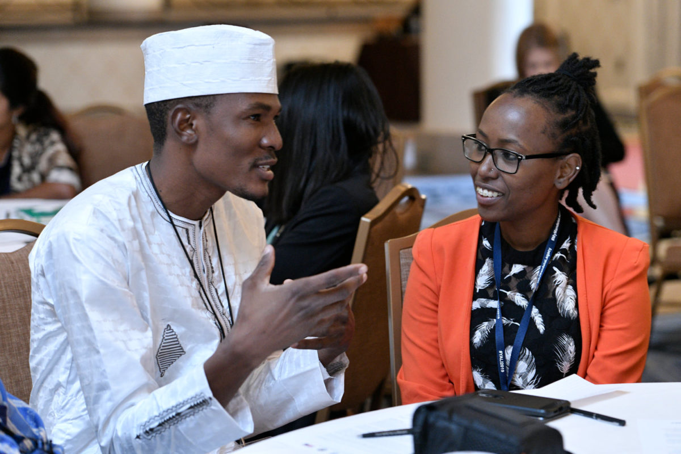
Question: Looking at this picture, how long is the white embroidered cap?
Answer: 0.22 m

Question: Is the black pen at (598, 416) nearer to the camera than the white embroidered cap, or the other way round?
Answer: The black pen

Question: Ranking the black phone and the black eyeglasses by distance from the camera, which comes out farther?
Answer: The black eyeglasses

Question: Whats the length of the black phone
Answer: 0.14 m

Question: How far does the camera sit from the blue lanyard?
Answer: 2.00 m

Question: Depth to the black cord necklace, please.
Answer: 1.92 m

